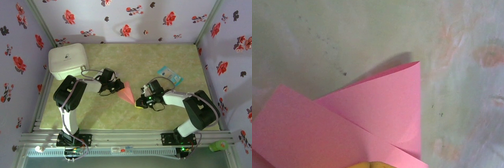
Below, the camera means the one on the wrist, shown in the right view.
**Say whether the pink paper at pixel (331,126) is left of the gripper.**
Yes

